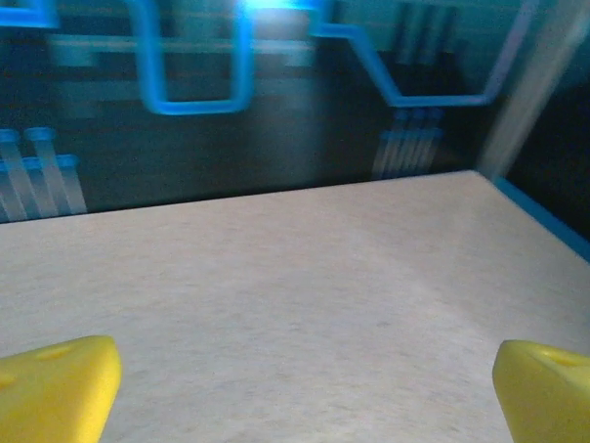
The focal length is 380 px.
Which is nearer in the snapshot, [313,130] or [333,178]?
[313,130]

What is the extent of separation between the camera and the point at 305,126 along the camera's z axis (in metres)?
0.595

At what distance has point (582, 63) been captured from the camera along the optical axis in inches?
24.59

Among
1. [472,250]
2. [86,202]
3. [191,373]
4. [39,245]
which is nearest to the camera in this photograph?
[191,373]

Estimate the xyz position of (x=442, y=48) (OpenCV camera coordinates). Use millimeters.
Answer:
(237, -277, 599)

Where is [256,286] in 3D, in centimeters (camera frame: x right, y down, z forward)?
(-4.9, 8.1, 48.3)

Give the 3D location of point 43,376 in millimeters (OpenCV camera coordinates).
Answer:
(-46, 28, 70)

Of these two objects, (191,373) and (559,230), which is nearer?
(191,373)

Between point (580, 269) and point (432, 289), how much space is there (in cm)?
27.3

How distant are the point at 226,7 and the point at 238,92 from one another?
4.18 inches

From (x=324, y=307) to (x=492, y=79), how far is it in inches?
20.73

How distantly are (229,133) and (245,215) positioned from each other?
12.5 cm

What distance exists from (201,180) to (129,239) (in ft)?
0.453

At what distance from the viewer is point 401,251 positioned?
0.566 meters

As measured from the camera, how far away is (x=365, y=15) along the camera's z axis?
1.708ft

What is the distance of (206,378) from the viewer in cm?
38.3

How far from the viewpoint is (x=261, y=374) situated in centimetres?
39.3

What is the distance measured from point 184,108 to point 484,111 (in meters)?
0.558

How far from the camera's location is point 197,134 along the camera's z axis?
1.768ft

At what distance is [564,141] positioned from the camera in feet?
2.204

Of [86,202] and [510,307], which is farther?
[86,202]

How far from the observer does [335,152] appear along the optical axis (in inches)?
25.57

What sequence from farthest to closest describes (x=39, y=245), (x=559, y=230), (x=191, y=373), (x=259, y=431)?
(x=559, y=230) > (x=39, y=245) > (x=191, y=373) > (x=259, y=431)
